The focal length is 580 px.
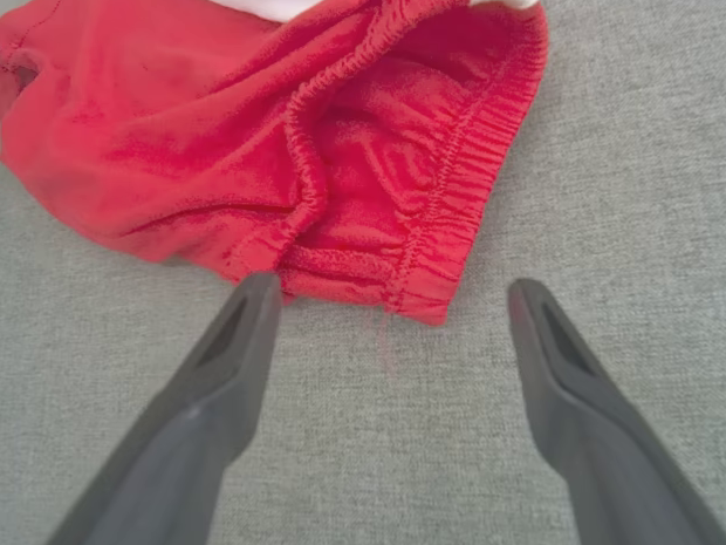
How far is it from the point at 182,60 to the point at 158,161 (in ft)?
0.141

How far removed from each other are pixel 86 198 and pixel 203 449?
0.180 meters

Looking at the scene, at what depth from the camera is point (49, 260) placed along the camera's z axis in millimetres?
266

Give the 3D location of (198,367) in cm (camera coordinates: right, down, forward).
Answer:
(-2.4, 1.4, 8.6)

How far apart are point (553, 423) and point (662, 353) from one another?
0.259ft

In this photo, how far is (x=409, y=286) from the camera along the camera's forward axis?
159 millimetres

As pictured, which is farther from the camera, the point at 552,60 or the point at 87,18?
the point at 87,18

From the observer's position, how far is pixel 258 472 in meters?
0.191

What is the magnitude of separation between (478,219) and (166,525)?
11.6 cm

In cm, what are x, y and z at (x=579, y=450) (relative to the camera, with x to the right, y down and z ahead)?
(2.8, 2.3, 7.6)

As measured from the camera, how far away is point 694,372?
141 mm

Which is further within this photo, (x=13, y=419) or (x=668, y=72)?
(x=13, y=419)

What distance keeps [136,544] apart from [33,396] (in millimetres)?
218

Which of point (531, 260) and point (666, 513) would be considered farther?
point (531, 260)

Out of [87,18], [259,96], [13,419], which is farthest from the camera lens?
[87,18]

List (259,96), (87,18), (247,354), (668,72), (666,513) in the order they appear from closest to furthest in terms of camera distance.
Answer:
1. (666,513)
2. (247,354)
3. (668,72)
4. (259,96)
5. (87,18)

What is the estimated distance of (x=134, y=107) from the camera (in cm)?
24.1

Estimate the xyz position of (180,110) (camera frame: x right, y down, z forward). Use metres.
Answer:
(-0.065, -0.058, 0.207)

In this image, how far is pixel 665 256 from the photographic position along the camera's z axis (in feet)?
0.492

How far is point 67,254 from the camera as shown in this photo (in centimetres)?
26.1

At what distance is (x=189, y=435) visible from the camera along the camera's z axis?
0.075 metres

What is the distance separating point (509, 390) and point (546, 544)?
0.038 meters

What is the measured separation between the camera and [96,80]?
10.07 inches
